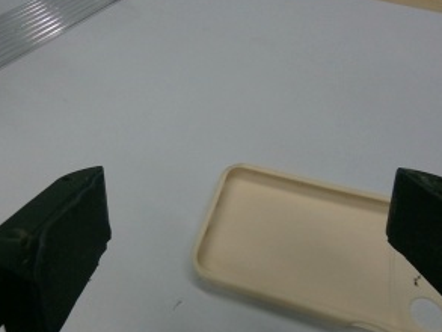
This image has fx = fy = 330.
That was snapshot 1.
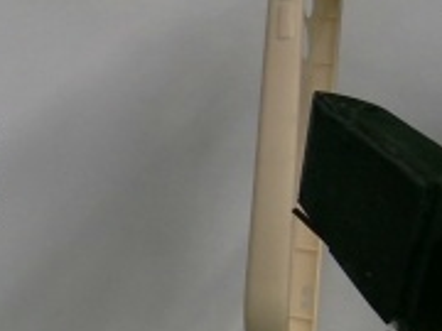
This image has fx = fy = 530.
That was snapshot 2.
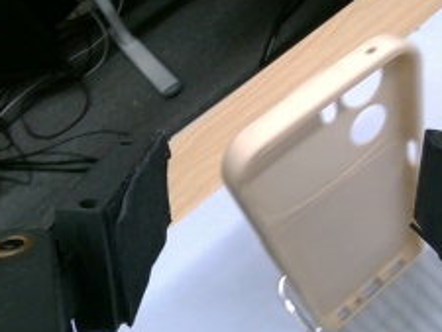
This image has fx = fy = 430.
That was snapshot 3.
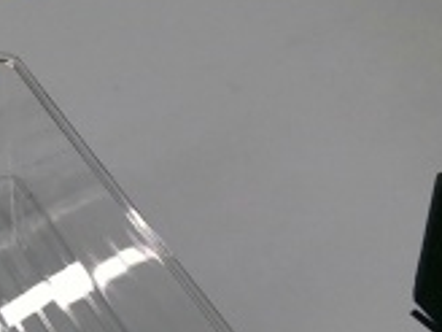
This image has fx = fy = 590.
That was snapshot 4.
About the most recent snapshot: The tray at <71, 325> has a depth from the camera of 22.8 centimetres.
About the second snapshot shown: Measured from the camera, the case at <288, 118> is 16.2 centimetres away.
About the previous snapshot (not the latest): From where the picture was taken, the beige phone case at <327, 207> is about 18.3 centimetres away.
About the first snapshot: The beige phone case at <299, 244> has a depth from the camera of 19.5 centimetres.
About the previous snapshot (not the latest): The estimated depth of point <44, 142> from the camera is 149.6 centimetres.
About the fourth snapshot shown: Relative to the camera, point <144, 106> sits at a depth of 30.7 centimetres.
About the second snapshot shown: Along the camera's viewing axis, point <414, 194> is 8.1 centimetres out.
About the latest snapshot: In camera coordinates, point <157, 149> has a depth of 29.2 centimetres.
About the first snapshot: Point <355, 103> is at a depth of 26.6 centimetres.
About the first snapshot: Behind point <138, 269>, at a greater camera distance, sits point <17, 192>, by 3.6 centimetres.
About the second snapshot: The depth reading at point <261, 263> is 15.0 centimetres.
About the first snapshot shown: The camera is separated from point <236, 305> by 17.7 centimetres.
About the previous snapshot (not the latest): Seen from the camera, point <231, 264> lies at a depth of 30.2 centimetres.
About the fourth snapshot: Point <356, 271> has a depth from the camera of 27.7 centimetres.
